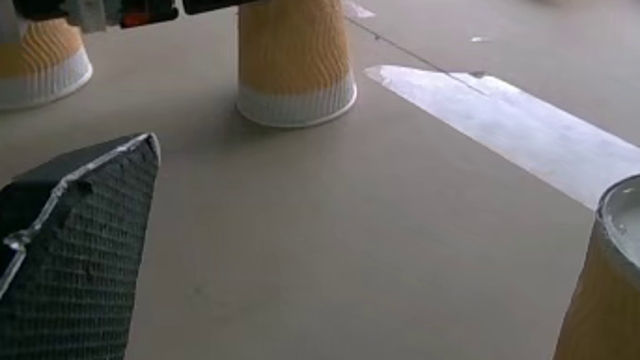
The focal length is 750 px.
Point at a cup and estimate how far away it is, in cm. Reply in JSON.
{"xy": [297, 83], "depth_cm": 39.2}
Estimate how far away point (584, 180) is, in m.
0.343
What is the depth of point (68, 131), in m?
0.405
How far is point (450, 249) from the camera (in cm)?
30.7
